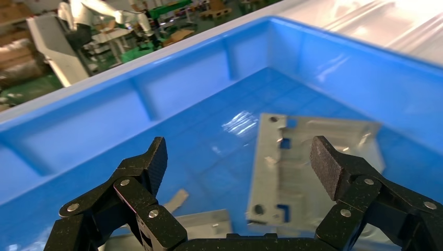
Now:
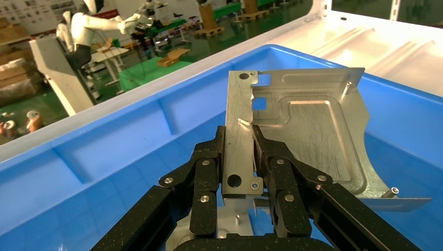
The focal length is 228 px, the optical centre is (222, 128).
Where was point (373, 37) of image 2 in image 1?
[393, 12]
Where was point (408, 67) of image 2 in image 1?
[436, 46]
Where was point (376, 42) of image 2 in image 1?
[397, 18]
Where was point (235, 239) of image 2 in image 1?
on the gripper
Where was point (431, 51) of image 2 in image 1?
out of view
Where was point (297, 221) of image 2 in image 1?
on the gripper
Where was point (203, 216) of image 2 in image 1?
on the gripper
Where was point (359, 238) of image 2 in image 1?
on the gripper
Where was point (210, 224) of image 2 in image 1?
on the gripper
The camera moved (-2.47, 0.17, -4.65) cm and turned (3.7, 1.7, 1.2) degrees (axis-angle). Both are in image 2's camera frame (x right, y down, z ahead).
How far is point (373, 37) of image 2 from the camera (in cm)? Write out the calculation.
Match in image 1: (393, 12)
Lens distortion: small
Without the rotation = (393, 12) rotated by (-3.7, -1.7, -1.2) degrees = (376, 29)
Parallax in y = 29 - 37 = -8 px, too small to triangulate
Estimated depth ≈ 50.2 cm
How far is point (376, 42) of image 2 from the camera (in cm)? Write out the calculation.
Match in image 1: (397, 18)
Lens distortion: small
Without the rotation = (397, 18) rotated by (-3.7, -1.7, -1.2) degrees = (380, 34)
Parallax in y = 34 - 42 = -8 px, too small to triangulate
Estimated depth ≈ 48.6 cm
